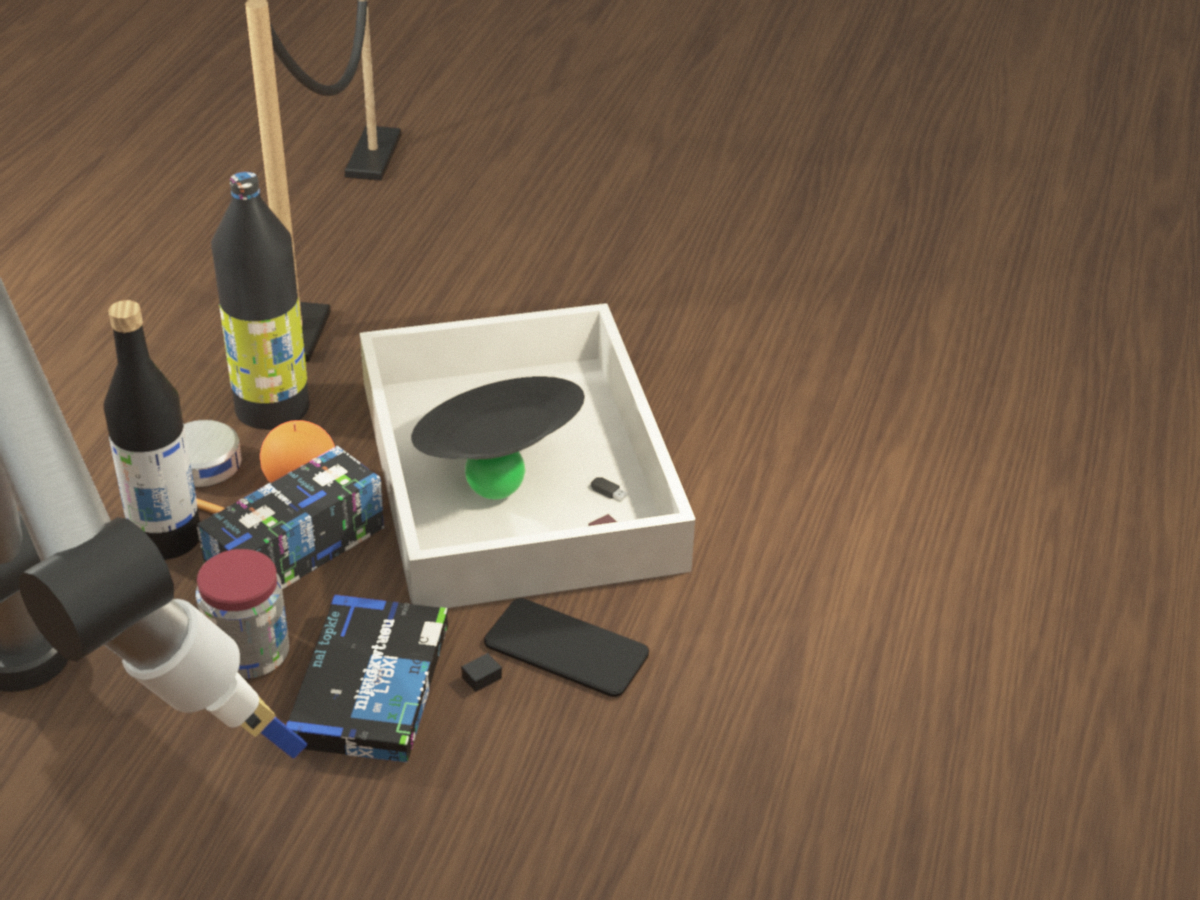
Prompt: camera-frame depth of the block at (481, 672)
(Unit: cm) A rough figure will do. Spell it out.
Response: one hundred seventy-seven centimetres

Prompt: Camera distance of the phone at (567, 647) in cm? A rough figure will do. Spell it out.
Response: one hundred eighty-one centimetres

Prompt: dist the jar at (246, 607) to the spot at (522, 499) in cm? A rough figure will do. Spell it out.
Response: thirty-nine centimetres

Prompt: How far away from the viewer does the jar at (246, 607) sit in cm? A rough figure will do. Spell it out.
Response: one hundred seventy-one centimetres

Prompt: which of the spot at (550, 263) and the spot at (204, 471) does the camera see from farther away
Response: the spot at (550, 263)

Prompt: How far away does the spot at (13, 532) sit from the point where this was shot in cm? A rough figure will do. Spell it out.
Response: one hundred sixty-six centimetres

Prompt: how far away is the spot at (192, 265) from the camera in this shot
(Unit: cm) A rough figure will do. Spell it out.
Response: two hundred thirty-four centimetres

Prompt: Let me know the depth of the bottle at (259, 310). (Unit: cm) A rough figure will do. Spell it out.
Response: one hundred ninety-seven centimetres

